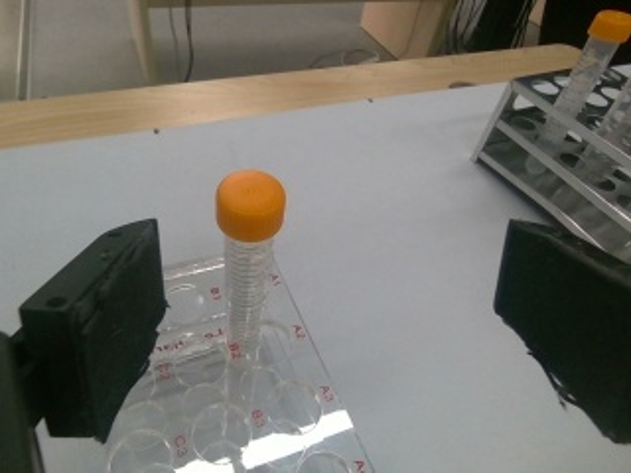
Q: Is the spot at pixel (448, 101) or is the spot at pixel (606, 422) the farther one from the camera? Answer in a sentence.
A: I'd go with the spot at pixel (448, 101).
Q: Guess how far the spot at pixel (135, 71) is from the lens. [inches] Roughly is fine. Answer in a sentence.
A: I'd say 66 inches.
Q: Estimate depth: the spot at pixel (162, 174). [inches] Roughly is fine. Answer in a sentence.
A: Its depth is about 12 inches.
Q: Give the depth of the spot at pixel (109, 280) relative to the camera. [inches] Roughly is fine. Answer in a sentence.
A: It's 3 inches away.
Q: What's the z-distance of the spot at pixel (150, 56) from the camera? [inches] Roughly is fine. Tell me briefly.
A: About 57 inches from the camera.
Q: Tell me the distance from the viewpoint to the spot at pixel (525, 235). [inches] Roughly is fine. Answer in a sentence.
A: It's about 4 inches away.
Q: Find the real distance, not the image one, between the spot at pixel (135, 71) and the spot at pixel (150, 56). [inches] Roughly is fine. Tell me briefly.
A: Straight line: 11 inches.
